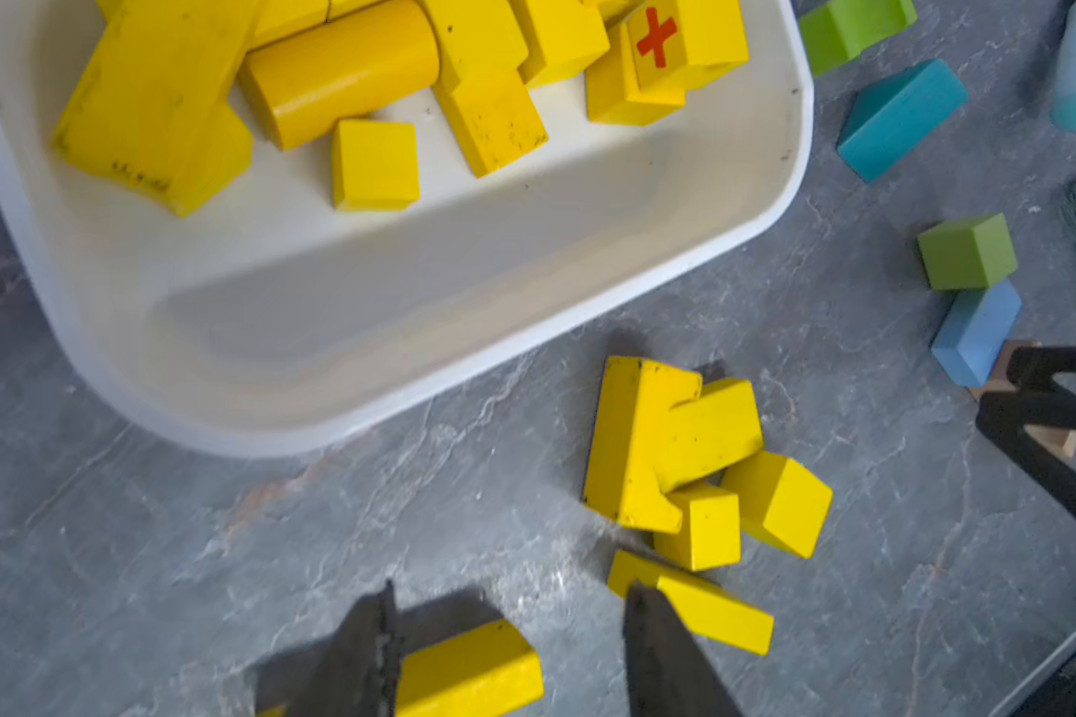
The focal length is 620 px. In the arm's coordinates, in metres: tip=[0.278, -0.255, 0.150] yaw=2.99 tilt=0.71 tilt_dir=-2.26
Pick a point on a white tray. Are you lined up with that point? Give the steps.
White tray: pixel (278, 328)
Going straight down, the gripper lands at: (344, 478)
Gap right in the image ~ -0.025 m
Gap up in the image ~ 0.049 m
Image right, in the arm's axes = (cos(yaw), sin(yaw)) = (cos(2.99), sin(2.99)) = (-0.989, 0.151)
Image up, in the arm's axes = (-sin(yaw), cos(yaw)) = (-0.151, -0.989)
Move = gap right * image right + gap up * image up = -0.025 * (-0.989, 0.151) + 0.049 * (-0.151, -0.989) = (0.017, -0.052) m
New position = tip + move = (0.278, -0.255) + (0.017, -0.052) = (0.295, -0.307) m
Distance to move = sqrt(0.017**2 + (-0.052)**2) = 0.055 m
Lined up (within 0.02 m)? 0.055 >= 0.02, so no
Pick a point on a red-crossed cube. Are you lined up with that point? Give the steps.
Red-crossed cube: pixel (687, 32)
Going straight down, the gripper lands at: (344, 478)
Gap right in the image ~ 0.101 m
Gap up in the image ~ 0.144 m
Image right, in the arm's axes = (cos(yaw), sin(yaw)) = (cos(2.99), sin(2.99)) = (-0.989, 0.151)
Image up, in the arm's axes = (-sin(yaw), cos(yaw)) = (-0.151, -0.989)
Move = gap right * image right + gap up * image up = 0.101 * (-0.989, 0.151) + 0.144 * (-0.151, -0.989) = (-0.122, -0.127) m
New position = tip + move = (0.278, -0.255) + (-0.122, -0.127) = (0.156, -0.382) m
Distance to move = sqrt((-0.122)**2 + (-0.127)**2) = 0.176 m
Lined up (within 0.02 m)? 0.176 >= 0.02, so no
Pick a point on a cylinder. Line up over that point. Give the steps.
Cylinder: pixel (338, 69)
Going straight down, the gripper lands at: (344, 478)
Gap right in the image ~ -0.011 m
Gap up in the image ~ 0.126 m
Image right, in the arm's axes = (cos(yaw), sin(yaw)) = (cos(2.99), sin(2.99)) = (-0.989, 0.151)
Image up, in the arm's axes = (-sin(yaw), cos(yaw)) = (-0.151, -0.989)
Move = gap right * image right + gap up * image up = -0.011 * (-0.989, 0.151) + 0.126 * (-0.151, -0.989) = (-0.008, -0.126) m
New position = tip + move = (0.278, -0.255) + (-0.008, -0.126) = (0.270, -0.381) m
Distance to move = sqrt((-0.008)**2 + (-0.126)**2) = 0.126 m
Already lined up (within 0.02 m)? 0.126 >= 0.02, so no
